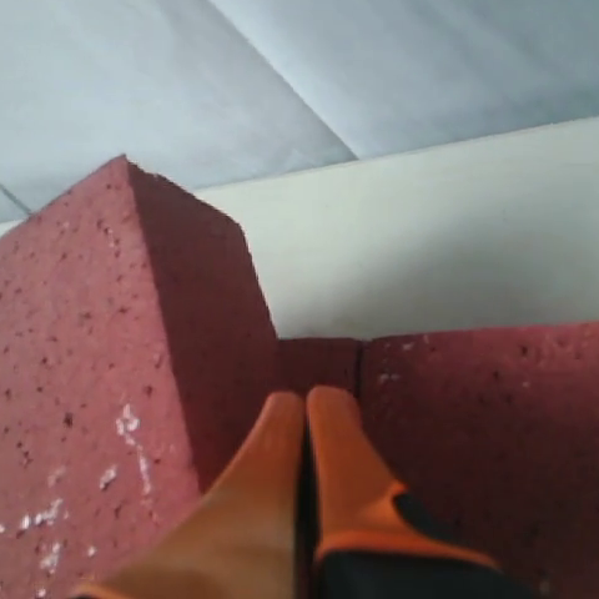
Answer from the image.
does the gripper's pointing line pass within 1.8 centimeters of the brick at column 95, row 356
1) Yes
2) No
2

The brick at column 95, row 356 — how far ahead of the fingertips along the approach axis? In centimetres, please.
1.4 centimeters

